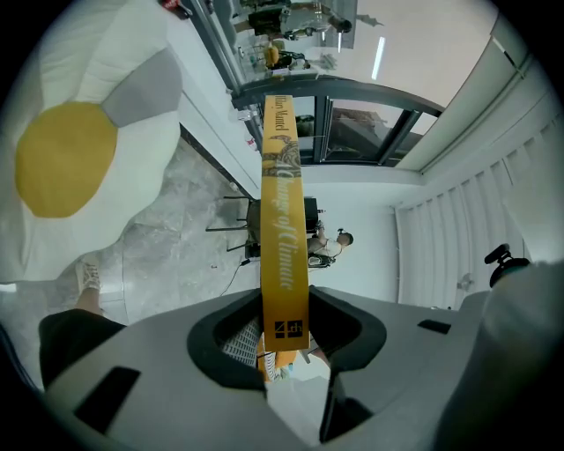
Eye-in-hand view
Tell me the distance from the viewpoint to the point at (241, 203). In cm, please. About 185.0 centimeters
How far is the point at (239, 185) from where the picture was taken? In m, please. About 1.593 meters
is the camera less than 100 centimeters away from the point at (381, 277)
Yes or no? No
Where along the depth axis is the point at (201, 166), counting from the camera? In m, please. About 1.049 meters
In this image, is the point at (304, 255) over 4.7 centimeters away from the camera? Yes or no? Yes
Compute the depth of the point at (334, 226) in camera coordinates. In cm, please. About 255.1 centimeters
